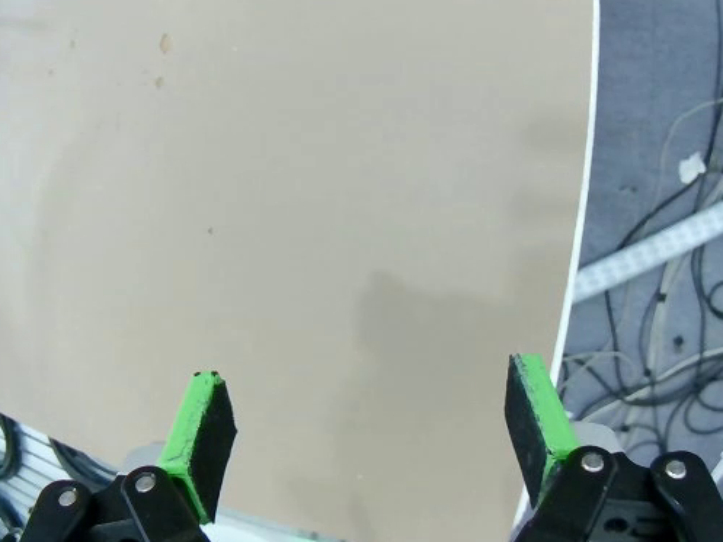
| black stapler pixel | Can't see any black stapler. |
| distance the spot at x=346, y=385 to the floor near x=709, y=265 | 1060 mm. |
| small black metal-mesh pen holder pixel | Small black metal-mesh pen holder not visible. |
